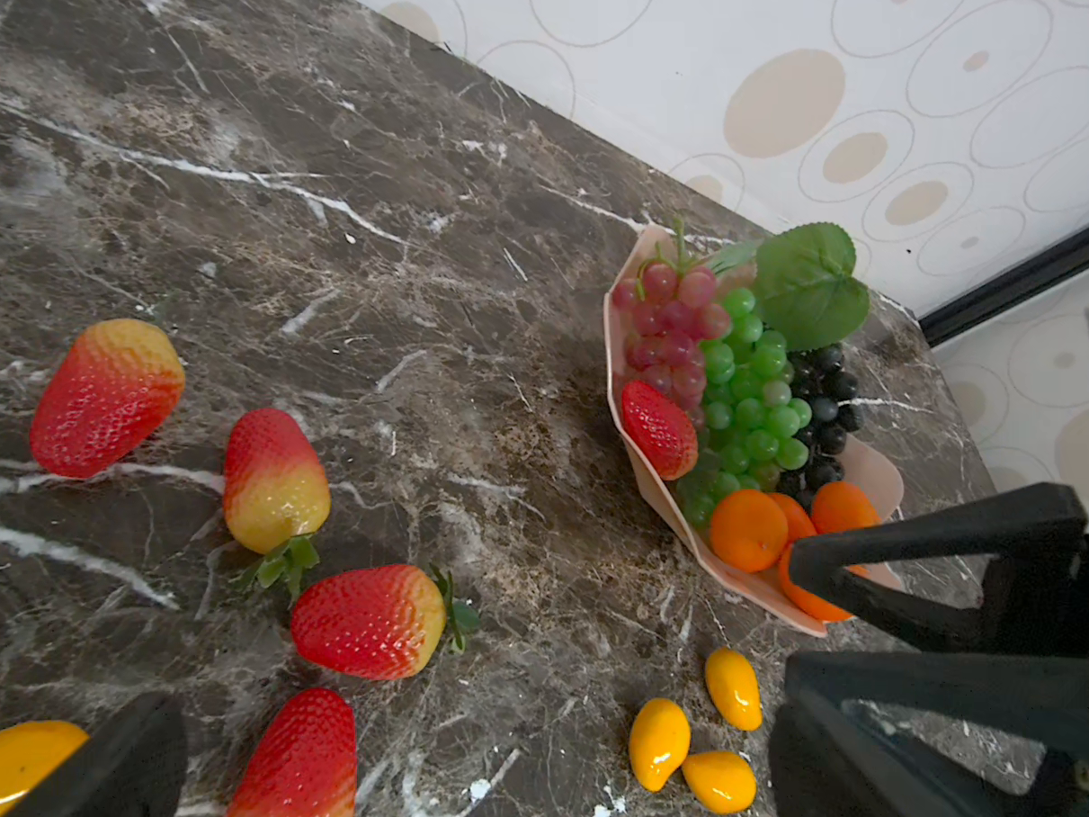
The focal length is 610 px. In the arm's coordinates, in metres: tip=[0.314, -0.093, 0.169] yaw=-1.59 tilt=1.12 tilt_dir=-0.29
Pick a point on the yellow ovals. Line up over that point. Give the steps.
Yellow ovals: at (657, 740)
Going straight down, the gripper lands at: (251, 776)
Error right in the picture ≈ 0.183 m
Error up in the picture ≈ 0.017 m
Picture right, in the arm's axes = (cos(yaw), sin(yaw)) = (cos(-1.59), sin(-1.59)) = (-0.019, -1.000)
Picture up, in the arm's axes = (-sin(yaw), cos(yaw)) = (1.000, -0.019)
Move = error right × picture right + error up × picture up = 0.183 × (-0.019, -1.000) + 0.017 × (1.000, -0.019) = (0.014, -0.183) m
New position = tip + move = (0.314, -0.093) + (0.014, -0.183) = (0.328, -0.276) m
Length of the move = √(0.014² + (-0.183)²) = 0.184 m
Lined up before moving (within 0.02 m)? 0.184 ≥ 0.02, so no
